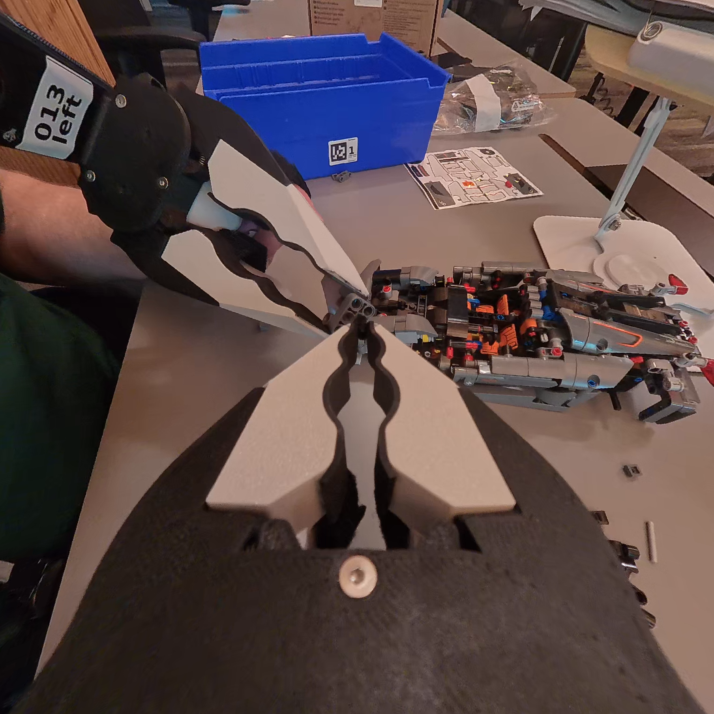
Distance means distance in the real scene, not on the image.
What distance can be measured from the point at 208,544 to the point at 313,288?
28.5 centimetres

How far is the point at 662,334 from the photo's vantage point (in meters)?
0.228

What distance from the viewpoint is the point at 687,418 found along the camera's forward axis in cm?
24.9

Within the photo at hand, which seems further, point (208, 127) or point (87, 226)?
point (87, 226)

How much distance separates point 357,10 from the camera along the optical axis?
27.19 inches

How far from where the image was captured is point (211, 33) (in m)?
1.066

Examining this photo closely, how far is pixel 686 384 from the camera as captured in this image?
230 mm

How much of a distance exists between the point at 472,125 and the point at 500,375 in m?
0.492

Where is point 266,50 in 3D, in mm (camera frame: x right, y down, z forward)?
(-133, -450, 467)

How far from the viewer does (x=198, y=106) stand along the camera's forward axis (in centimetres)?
15.5

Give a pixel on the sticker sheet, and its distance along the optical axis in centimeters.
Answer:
(473, 177), 45.4 centimeters

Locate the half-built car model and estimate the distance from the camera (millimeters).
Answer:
[537,330], 230 millimeters

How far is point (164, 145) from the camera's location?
0.158 meters

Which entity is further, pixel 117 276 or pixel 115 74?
pixel 115 74

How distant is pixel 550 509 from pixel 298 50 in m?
0.654

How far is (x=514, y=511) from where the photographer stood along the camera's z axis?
63 millimetres

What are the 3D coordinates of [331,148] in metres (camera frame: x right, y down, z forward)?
(-0.033, -0.273, 0.415)

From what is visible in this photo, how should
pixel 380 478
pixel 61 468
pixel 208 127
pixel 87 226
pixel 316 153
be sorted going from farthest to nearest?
pixel 316 153 > pixel 87 226 > pixel 61 468 > pixel 208 127 > pixel 380 478

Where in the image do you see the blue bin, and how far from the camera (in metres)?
(323, 101), 0.364 metres

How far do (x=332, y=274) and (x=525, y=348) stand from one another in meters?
0.171
